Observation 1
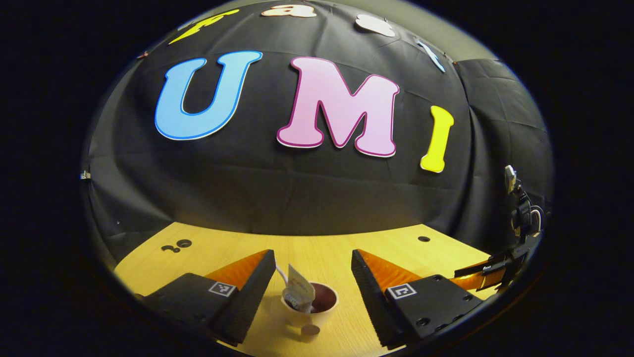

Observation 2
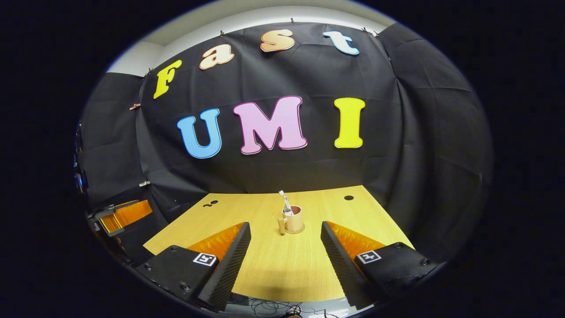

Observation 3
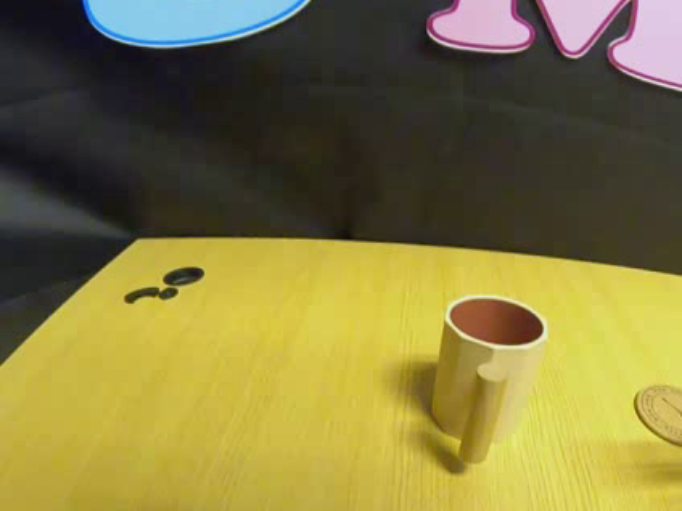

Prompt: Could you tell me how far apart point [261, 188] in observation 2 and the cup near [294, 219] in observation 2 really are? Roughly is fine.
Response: 43 centimetres

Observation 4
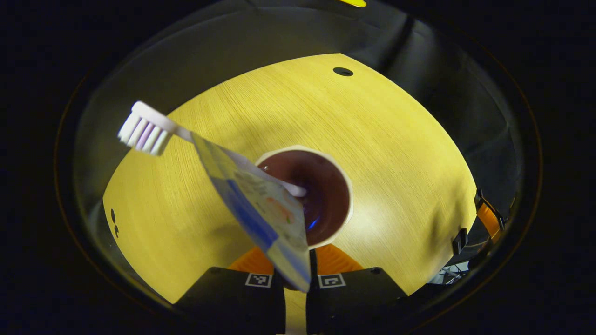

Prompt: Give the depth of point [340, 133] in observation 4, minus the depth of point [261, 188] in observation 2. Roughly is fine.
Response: -67 centimetres

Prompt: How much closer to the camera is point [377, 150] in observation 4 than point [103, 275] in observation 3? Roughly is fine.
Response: 43 centimetres

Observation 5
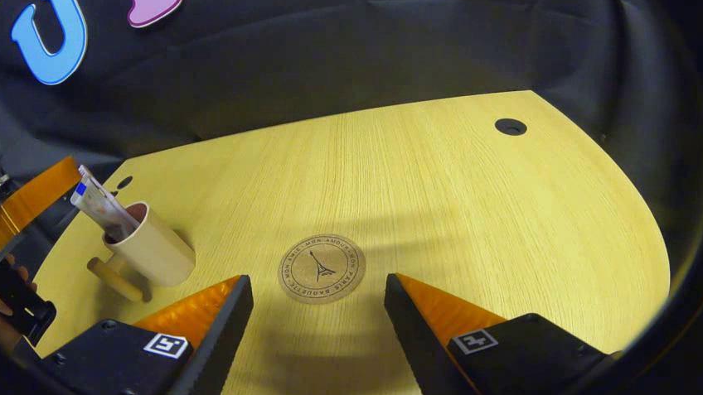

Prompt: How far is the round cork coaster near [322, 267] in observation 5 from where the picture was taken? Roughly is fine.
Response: 27 centimetres

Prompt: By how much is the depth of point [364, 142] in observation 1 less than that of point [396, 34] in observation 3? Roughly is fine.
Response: 12 centimetres

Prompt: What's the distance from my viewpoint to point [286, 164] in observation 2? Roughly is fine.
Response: 80 centimetres

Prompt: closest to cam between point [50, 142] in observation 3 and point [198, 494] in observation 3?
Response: point [198, 494] in observation 3

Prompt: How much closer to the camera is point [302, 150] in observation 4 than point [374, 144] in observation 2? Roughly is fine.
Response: 61 centimetres

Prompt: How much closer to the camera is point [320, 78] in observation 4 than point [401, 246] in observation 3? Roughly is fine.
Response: 43 centimetres

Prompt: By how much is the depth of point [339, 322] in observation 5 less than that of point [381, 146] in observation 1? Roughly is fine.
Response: 22 centimetres

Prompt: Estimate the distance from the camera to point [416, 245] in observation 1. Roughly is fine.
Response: 44 centimetres

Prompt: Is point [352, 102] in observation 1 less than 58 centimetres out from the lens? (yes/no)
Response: yes

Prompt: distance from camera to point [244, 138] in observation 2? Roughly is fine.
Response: 74 centimetres

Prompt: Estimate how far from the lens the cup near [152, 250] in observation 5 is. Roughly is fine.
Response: 23 centimetres

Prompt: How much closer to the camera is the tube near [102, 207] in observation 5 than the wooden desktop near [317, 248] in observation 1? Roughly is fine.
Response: 24 centimetres

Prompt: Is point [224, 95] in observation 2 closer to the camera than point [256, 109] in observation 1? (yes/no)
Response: no

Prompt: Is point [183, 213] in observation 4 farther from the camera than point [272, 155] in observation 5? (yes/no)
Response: no

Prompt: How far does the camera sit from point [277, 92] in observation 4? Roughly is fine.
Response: 26 centimetres

